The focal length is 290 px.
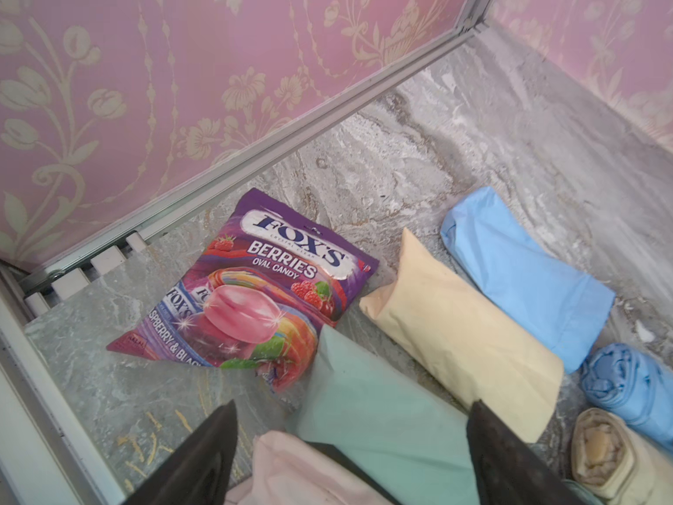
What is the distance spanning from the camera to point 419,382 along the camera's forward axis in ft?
0.78

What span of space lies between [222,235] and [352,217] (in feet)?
0.40

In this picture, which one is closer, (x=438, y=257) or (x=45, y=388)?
(x=45, y=388)

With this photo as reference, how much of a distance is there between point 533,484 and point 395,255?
22.6 cm

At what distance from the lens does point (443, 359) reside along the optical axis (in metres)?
0.22

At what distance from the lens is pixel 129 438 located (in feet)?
0.66

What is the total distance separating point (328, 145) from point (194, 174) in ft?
0.50

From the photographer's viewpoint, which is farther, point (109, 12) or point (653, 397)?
point (653, 397)

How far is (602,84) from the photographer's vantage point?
459 millimetres

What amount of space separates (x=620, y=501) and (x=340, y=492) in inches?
7.60

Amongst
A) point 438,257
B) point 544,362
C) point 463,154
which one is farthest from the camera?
point 463,154

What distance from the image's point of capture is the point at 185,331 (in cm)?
17.9

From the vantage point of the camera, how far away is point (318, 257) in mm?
229

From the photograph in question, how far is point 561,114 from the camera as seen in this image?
41.1cm

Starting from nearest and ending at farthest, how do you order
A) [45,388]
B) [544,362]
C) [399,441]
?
[399,441] → [45,388] → [544,362]

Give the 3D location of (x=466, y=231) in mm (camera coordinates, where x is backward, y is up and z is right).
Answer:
(-270, 18, 122)

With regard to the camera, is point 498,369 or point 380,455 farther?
point 498,369

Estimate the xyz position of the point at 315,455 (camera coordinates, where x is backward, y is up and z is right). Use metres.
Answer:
(-0.169, -0.108, -0.012)

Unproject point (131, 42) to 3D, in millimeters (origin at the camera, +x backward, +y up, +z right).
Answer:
(-212, 137, -142)

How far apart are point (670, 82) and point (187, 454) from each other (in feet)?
2.24

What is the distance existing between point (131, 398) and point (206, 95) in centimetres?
24.2

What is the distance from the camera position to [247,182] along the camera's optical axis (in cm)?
28.9

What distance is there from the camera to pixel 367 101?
0.36 m
